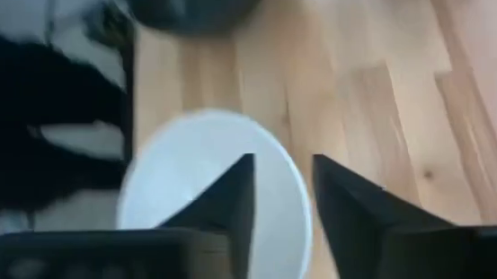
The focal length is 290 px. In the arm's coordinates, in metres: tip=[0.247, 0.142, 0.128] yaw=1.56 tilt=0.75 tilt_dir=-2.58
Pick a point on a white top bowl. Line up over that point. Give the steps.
White top bowl: pixel (190, 152)
Spot straight below the gripper: (354, 179)
Error right in the picture ~ -0.114 m
Error up in the picture ~ 0.021 m
Picture right, in the arm's axes = (cos(yaw), sin(yaw)) = (cos(1.56), sin(1.56)) = (0.011, 1.000)
Picture up, in the arm's axes = (-sin(yaw), cos(yaw)) = (-1.000, 0.011)
Move = error right * picture right + error up * picture up = -0.114 * (0.011, 1.000) + 0.021 * (-1.000, 0.011) = (-0.022, -0.114) m
Target = tip + move = (0.247, 0.142) + (-0.022, -0.114) = (0.225, 0.028) m
Length of the move = sqrt((-0.022)**2 + (-0.114)**2) = 0.116 m
Lined up before the move (within 0.02 m)? 0.116 >= 0.02, so no
